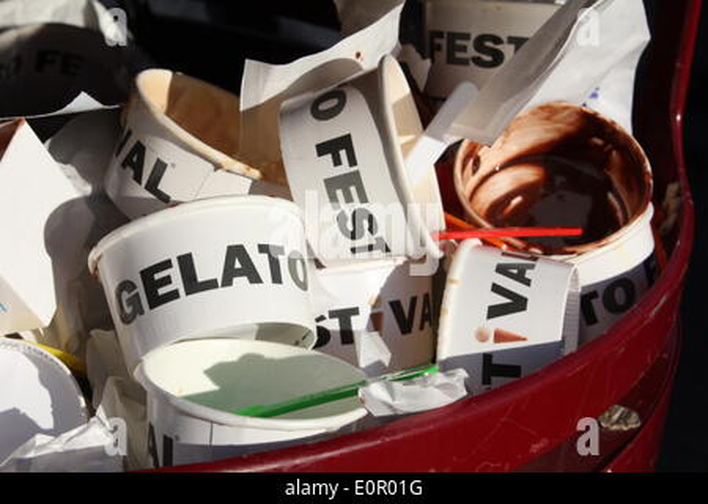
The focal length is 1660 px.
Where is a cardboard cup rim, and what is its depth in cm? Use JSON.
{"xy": [246, 419], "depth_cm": 54.7}
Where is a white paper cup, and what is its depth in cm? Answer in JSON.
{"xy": [568, 200], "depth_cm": 72.4}
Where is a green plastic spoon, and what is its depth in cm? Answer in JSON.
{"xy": [331, 394], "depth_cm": 58.0}
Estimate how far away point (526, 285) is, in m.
0.616
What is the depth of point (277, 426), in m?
0.549
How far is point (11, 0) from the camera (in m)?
0.733
